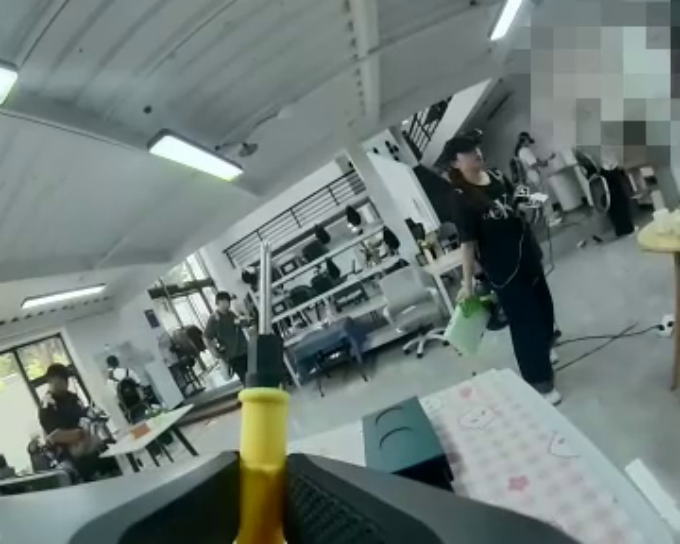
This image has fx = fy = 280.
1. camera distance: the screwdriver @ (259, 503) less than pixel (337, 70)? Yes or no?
Yes
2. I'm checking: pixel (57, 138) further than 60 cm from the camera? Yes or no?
Yes
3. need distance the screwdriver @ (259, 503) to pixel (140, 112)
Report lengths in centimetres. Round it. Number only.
238
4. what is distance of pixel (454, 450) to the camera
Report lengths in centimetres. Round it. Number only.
52
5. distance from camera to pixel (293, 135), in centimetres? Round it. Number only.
331
